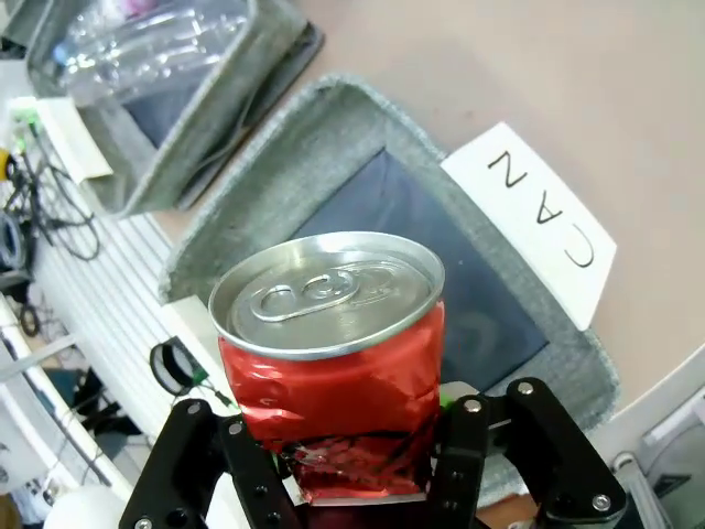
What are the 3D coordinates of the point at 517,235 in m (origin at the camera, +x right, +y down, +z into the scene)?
(0.088, -0.020, 0.209)

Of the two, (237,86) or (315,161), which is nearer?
(237,86)

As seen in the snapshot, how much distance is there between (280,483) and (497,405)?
71 mm

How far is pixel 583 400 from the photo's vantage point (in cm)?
23.9

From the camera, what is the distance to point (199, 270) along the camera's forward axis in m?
0.319

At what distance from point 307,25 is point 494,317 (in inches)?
11.31

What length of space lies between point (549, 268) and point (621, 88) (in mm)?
181

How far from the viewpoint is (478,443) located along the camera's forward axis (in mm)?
98

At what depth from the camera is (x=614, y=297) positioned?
0.283 metres

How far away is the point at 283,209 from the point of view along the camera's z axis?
1.044 feet

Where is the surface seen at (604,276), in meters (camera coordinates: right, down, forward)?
(0.161, 0.003, 0.227)

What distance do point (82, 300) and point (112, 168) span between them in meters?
0.421

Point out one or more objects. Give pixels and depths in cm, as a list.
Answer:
- red can (329, 380): 9.7 cm

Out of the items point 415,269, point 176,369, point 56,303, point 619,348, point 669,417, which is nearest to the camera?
point 415,269

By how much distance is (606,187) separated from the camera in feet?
0.881

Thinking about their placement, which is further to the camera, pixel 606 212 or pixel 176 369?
pixel 176 369

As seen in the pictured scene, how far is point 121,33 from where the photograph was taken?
280mm

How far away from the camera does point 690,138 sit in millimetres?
236
